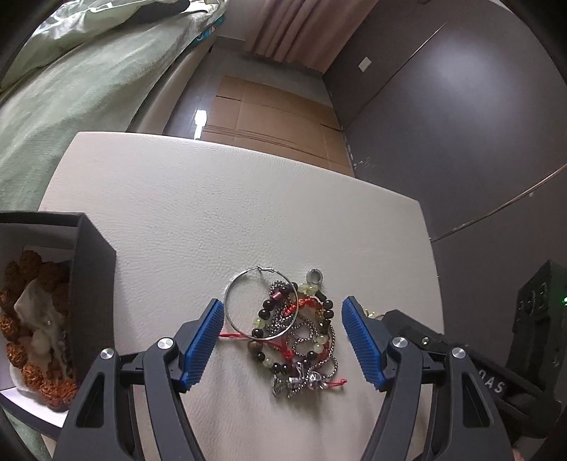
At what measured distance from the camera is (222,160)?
174 mm

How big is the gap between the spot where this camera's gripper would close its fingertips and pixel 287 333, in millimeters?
32

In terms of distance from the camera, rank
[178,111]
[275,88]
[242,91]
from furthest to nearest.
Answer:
[275,88] → [242,91] → [178,111]

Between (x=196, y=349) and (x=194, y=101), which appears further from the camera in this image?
(x=194, y=101)

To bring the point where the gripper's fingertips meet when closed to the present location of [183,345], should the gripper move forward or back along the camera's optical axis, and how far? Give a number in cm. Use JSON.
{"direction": "back", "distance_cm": 5.6}

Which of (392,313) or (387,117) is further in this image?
(387,117)

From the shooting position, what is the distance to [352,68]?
3.073 ft

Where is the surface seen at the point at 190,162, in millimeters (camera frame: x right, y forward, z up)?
(-77, 161, 67)

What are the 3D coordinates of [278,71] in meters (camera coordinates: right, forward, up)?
(-0.030, 1.096, 1.118)

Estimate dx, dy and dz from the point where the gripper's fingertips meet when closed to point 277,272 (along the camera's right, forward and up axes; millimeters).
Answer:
(-4, 22, 14)

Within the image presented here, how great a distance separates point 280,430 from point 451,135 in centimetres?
81.0

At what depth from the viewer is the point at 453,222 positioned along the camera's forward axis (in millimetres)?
495

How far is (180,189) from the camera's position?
0.494 ft

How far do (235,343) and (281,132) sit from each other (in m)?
0.923

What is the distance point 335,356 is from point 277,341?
5.3cm

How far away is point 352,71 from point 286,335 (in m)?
1.402

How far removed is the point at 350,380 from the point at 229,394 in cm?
9.9

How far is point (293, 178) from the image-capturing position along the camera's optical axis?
0.650 feet

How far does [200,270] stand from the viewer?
0.138 m

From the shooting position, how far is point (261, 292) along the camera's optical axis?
0.150m

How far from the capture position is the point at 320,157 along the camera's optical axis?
90.6cm

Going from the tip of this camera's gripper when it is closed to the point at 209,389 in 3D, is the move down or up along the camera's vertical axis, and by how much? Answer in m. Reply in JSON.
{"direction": "down", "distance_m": 0.060}

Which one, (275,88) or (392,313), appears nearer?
(392,313)

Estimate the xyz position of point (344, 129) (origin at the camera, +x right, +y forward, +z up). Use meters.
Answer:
(0.333, 1.037, 0.616)

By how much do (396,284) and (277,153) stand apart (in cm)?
74.4

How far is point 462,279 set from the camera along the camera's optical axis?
448mm

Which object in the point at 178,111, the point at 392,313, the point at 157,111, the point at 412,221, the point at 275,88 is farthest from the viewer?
the point at 275,88
